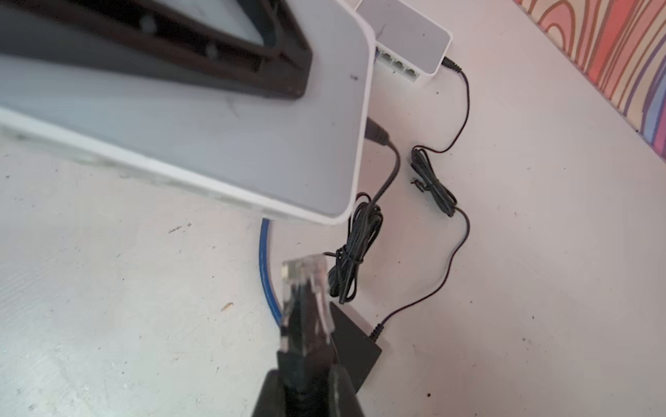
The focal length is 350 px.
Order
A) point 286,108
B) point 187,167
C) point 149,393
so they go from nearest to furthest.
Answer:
point 187,167 < point 286,108 < point 149,393

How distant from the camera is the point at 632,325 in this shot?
1.176ft

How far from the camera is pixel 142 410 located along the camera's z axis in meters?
0.225

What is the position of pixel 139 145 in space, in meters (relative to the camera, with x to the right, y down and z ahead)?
(-0.040, -0.012, 0.067)

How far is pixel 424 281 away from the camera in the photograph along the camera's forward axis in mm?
309

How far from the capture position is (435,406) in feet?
0.924

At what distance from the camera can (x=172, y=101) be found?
2.80 inches

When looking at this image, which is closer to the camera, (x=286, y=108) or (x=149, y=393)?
(x=286, y=108)

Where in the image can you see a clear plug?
[304, 295]

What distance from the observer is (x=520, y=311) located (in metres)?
0.328

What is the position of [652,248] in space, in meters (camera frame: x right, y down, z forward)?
(0.330, 0.037, 0.397)

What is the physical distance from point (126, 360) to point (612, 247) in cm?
45.3

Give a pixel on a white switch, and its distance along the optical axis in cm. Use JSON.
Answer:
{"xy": [158, 134], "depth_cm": 6.9}

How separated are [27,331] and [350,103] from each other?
0.258m

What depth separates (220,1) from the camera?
0.079m

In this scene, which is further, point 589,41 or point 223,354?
point 589,41

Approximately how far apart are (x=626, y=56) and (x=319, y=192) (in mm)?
521

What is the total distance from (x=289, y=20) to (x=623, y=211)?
0.450 meters

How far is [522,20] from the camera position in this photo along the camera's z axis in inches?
17.91
